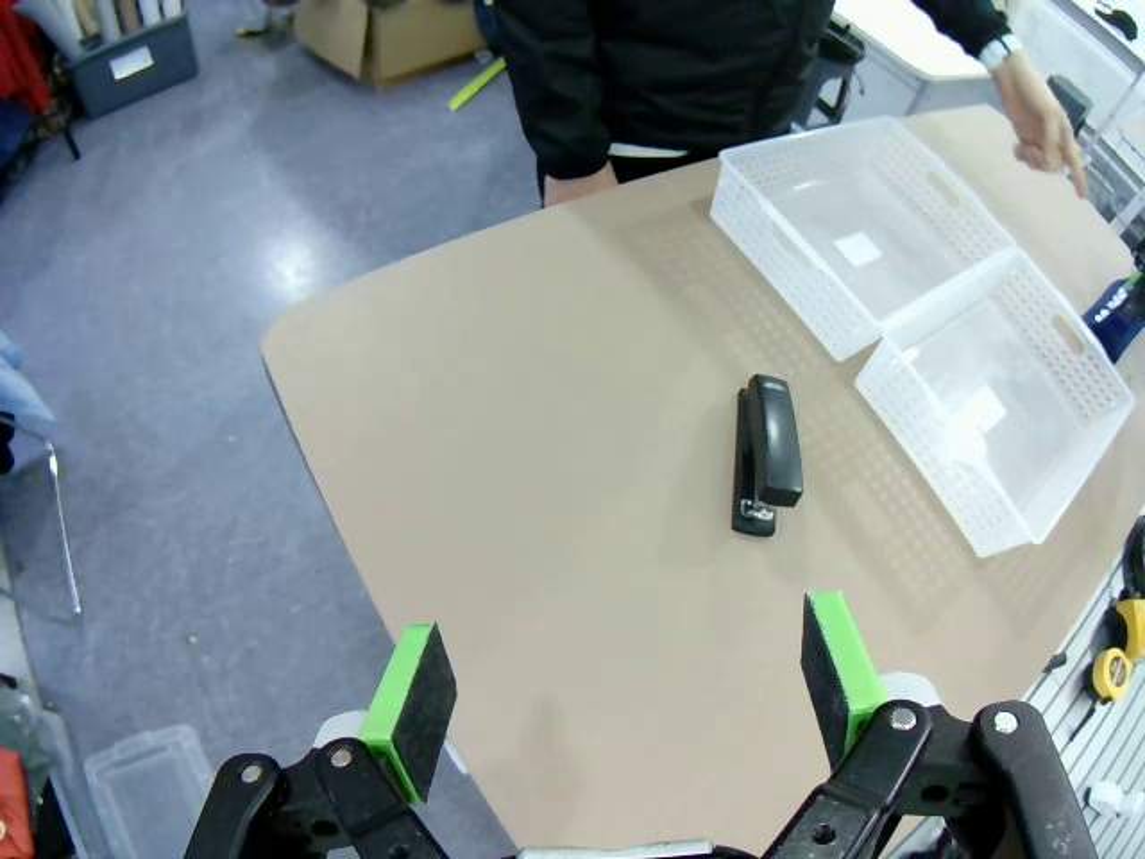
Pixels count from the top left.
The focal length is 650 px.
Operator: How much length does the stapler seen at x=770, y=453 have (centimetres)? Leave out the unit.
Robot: 11.9
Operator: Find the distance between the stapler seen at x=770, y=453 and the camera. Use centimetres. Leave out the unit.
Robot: 42.7
